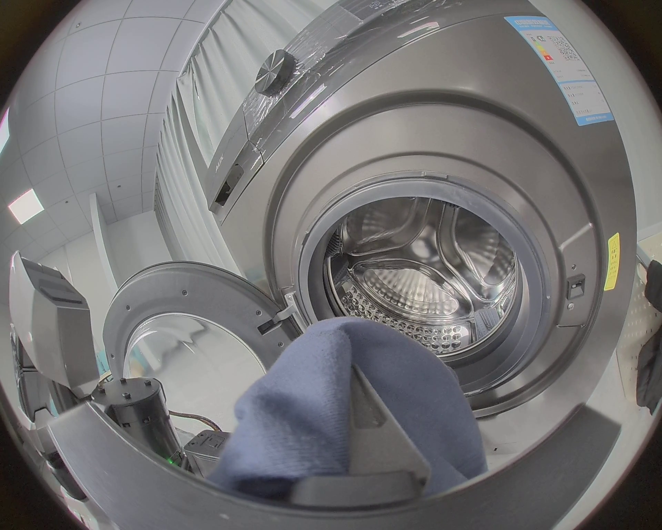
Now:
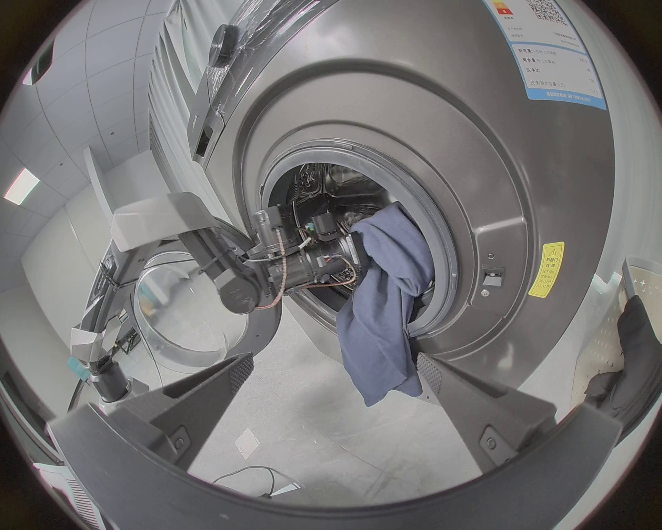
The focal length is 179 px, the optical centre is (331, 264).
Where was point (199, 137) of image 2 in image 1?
[223, 183]
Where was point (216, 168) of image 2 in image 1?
[239, 217]
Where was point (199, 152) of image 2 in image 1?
[218, 201]
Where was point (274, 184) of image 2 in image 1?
[327, 228]
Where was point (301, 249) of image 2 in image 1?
moved
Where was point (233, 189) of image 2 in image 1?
[260, 242]
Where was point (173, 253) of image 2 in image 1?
[179, 315]
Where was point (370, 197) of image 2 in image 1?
[396, 251]
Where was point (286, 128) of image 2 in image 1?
[351, 162]
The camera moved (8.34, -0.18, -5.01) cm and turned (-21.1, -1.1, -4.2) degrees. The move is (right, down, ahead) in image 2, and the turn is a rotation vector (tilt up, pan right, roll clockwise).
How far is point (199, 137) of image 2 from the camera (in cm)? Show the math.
Same point in image 1: (223, 183)
Lens distortion: too large to triangulate
Depth by eye ≈ 24.2 cm
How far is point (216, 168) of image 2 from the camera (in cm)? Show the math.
Same point in image 1: (239, 217)
Lens distortion: too large to triangulate
Depth by eye ≈ 29.5 cm
